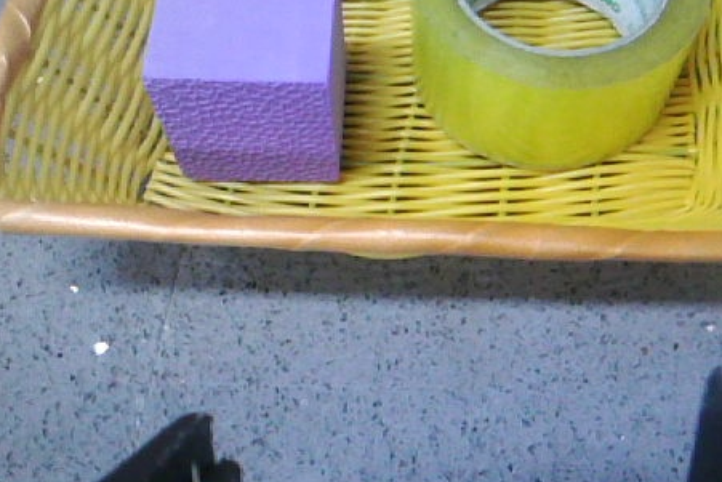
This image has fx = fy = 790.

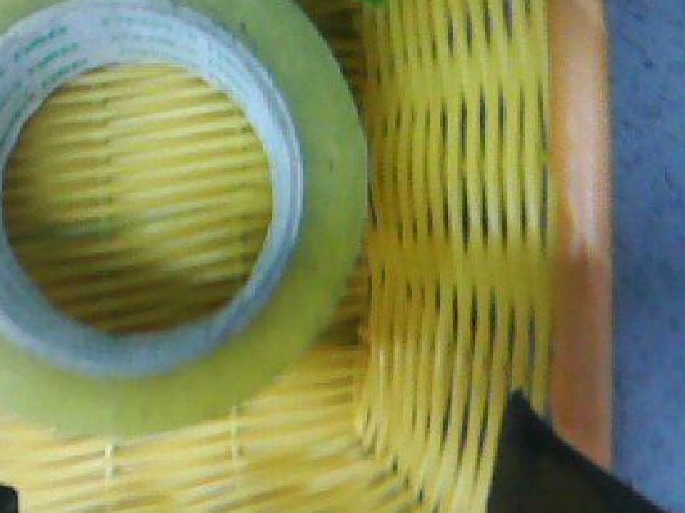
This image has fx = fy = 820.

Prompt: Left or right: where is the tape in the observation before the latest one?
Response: right

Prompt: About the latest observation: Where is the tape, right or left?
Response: left

